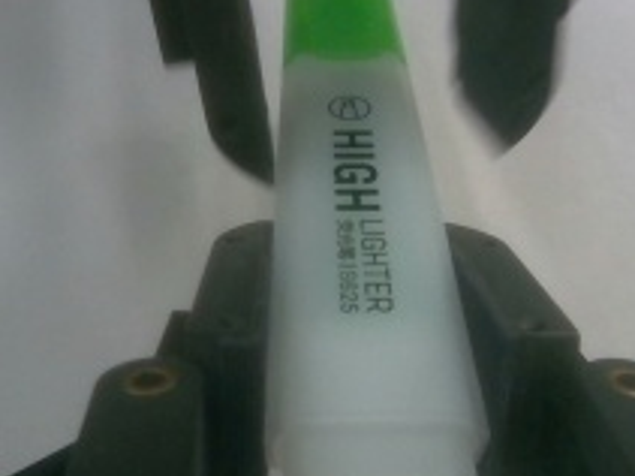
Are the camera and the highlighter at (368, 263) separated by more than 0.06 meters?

Yes.

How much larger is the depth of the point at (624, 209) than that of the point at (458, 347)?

~0.093 meters.

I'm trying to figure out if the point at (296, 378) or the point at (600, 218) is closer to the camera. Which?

The point at (296, 378).

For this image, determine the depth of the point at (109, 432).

~0.061 meters.

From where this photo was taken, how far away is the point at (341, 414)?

~0.066 meters.

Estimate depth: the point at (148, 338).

~0.142 meters.

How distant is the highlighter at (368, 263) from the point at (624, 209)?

~0.113 meters.

